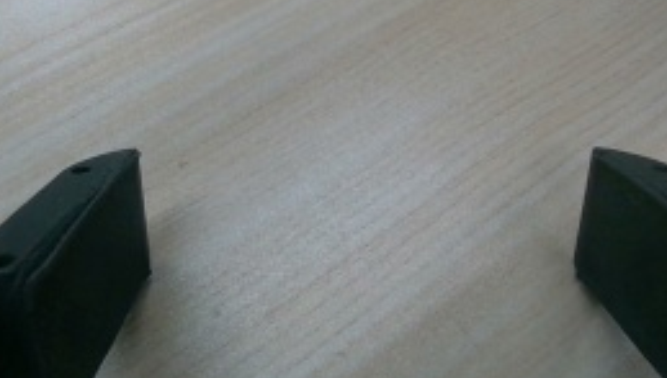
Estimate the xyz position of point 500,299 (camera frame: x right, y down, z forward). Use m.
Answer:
(0.032, 0.021, 0.109)

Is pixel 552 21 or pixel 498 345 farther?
pixel 552 21

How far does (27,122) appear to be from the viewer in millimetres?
117

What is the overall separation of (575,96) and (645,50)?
0.024 meters

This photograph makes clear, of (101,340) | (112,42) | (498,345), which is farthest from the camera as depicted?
(112,42)

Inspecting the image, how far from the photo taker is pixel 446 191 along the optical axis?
11.7 centimetres

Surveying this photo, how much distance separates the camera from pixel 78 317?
0.070 metres

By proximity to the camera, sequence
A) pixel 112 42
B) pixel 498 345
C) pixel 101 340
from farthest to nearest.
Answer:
pixel 112 42 → pixel 498 345 → pixel 101 340

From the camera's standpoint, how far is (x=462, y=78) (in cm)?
12.8

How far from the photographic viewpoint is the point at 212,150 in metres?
0.118

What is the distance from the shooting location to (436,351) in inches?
4.12

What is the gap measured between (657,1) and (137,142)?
0.132 m

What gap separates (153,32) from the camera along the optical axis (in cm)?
12.8

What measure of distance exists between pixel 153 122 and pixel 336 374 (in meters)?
0.064

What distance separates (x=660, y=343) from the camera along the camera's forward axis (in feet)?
0.263

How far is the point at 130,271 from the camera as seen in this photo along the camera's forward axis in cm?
8.5

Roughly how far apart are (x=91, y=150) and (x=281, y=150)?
0.040 meters

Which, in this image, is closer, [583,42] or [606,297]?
[606,297]

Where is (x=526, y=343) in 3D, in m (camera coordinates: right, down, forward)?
(0.036, 0.028, 0.106)

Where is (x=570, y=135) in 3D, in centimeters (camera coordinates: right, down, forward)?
(5.2, -1.2, 12.4)

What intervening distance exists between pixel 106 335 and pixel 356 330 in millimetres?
45

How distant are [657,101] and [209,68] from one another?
4.07 inches
